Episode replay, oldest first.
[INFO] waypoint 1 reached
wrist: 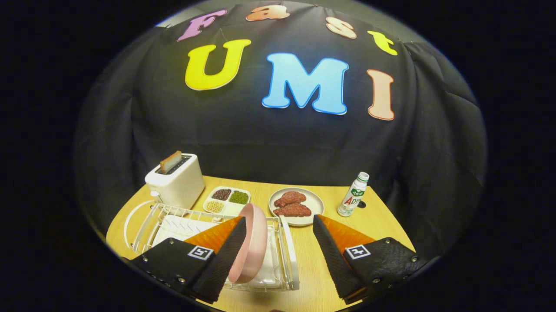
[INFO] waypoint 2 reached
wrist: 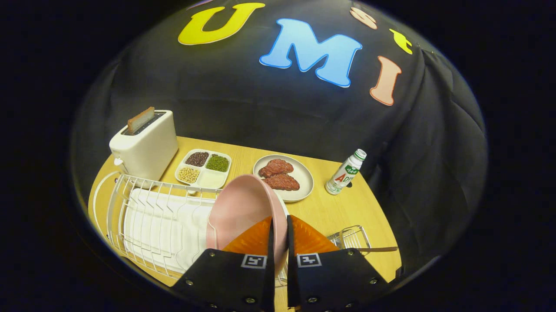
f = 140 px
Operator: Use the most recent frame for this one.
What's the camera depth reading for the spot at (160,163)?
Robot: about 28.0 cm
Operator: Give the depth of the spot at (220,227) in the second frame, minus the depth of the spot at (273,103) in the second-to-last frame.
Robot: -30.9 cm
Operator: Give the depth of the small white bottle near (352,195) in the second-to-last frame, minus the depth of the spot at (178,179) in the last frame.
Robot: 8.9 cm
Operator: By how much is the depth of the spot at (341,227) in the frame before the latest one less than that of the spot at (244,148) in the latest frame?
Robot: 42.4 cm
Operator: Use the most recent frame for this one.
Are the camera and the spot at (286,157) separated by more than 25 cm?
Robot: yep
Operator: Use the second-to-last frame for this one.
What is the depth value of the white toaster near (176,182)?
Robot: about 32.3 cm
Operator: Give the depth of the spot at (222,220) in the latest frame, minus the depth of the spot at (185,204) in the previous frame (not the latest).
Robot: -16.1 cm
